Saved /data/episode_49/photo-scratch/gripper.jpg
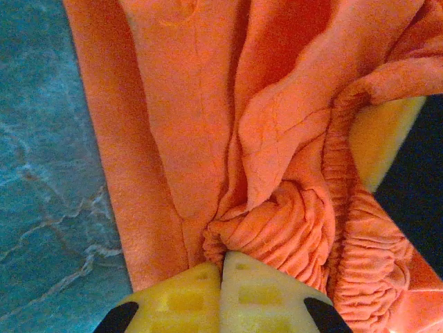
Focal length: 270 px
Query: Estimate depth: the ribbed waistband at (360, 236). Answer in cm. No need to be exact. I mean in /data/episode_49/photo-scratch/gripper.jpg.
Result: 10
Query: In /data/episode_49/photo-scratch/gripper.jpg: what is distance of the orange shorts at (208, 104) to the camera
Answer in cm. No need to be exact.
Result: 7
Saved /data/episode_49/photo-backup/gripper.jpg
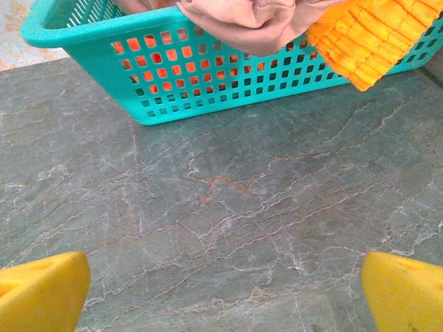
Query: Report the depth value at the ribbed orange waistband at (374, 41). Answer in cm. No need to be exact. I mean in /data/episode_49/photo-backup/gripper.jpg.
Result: 14
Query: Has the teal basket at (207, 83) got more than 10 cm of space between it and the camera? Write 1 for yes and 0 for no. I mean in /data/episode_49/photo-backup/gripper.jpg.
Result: 1
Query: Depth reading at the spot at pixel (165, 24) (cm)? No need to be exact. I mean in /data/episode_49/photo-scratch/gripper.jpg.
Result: 6
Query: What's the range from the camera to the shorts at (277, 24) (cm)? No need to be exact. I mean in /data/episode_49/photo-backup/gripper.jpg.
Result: 12
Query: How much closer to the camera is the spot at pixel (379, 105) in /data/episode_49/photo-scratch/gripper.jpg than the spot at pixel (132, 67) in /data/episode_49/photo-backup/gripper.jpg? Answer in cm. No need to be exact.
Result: 10
